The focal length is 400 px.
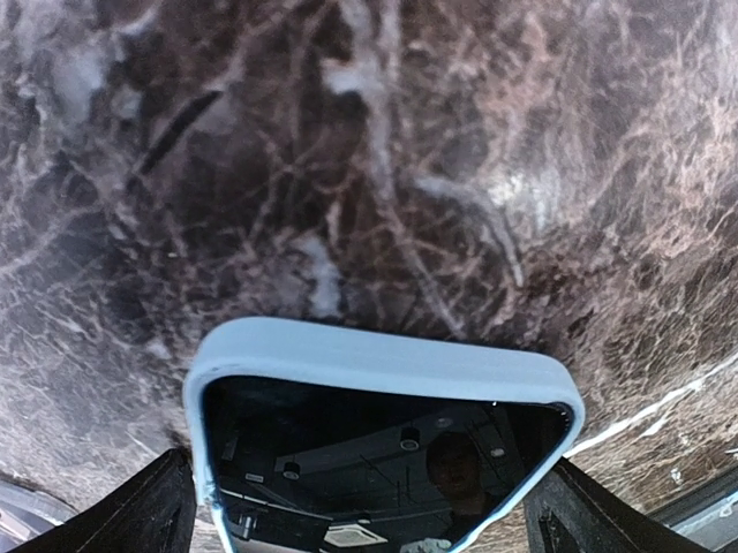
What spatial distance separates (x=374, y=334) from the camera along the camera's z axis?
0.064 m

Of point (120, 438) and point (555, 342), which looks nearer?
point (555, 342)

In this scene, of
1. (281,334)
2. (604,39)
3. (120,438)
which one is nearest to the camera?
(604,39)

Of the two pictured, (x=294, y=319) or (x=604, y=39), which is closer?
(x=604, y=39)

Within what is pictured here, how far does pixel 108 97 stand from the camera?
44mm

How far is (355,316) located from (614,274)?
47 millimetres

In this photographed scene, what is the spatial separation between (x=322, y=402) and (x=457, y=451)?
29mm

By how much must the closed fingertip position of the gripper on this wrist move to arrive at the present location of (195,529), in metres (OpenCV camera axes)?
(-0.066, 0.050, 0.035)

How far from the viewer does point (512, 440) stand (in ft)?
0.222

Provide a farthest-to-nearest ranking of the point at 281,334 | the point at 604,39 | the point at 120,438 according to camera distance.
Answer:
the point at 120,438, the point at 281,334, the point at 604,39

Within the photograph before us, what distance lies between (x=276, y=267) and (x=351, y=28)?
0.036 meters

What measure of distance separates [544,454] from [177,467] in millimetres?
87

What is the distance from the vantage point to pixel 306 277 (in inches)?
2.40

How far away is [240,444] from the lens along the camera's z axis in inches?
2.76

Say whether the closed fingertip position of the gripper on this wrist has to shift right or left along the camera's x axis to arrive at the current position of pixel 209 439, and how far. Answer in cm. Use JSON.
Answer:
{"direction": "left", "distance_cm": 3.0}

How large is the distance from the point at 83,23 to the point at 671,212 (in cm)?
9.7

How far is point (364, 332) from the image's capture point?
6.4 centimetres

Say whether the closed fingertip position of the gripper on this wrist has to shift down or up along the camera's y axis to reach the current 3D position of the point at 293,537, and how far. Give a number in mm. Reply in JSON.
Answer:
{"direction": "down", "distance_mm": 22}

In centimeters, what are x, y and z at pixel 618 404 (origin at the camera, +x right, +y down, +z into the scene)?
(6.6, 3.2, 8.2)

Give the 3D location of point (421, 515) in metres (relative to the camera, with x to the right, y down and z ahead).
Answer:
(0.016, 0.059, 0.084)

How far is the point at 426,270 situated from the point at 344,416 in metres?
0.028

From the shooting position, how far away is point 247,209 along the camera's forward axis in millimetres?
55

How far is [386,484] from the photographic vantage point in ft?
0.249

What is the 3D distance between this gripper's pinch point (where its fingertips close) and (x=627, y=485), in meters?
0.109

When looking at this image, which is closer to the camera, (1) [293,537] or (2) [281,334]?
(2) [281,334]

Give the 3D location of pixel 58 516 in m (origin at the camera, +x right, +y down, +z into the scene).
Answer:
(-0.144, 0.115, 0.127)

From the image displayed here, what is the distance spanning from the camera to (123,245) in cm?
5.8
